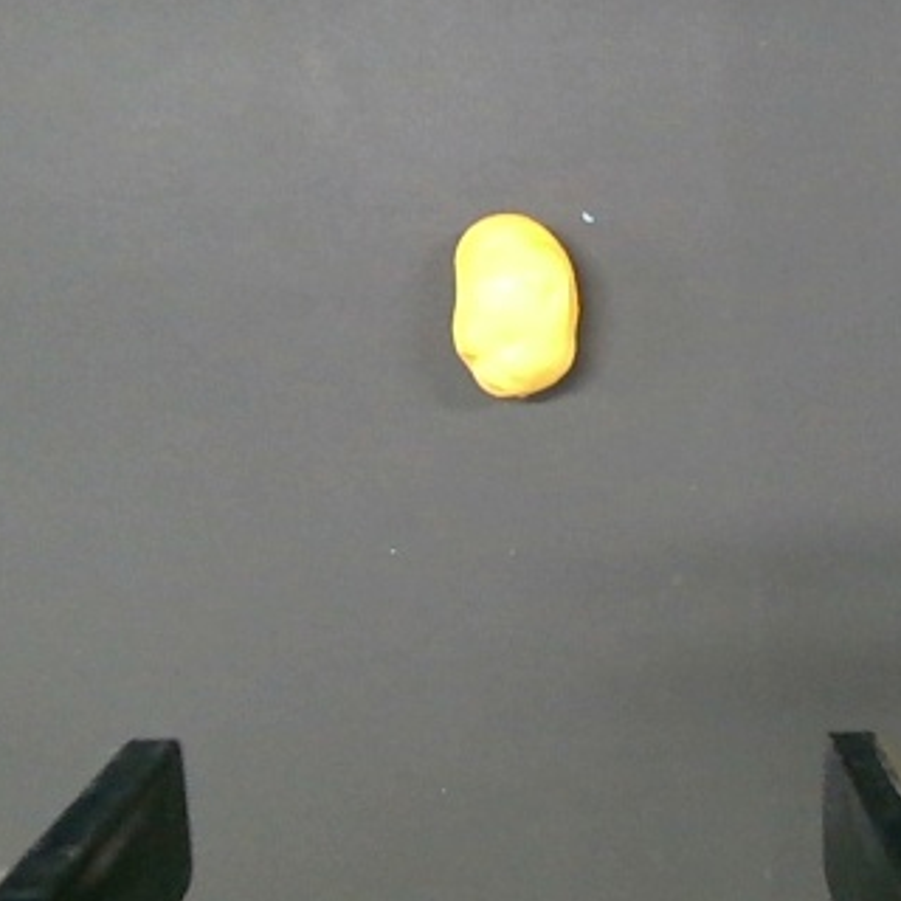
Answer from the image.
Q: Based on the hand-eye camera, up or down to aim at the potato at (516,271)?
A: Up.
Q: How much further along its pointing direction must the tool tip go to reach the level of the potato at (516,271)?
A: Around 15.5 in.
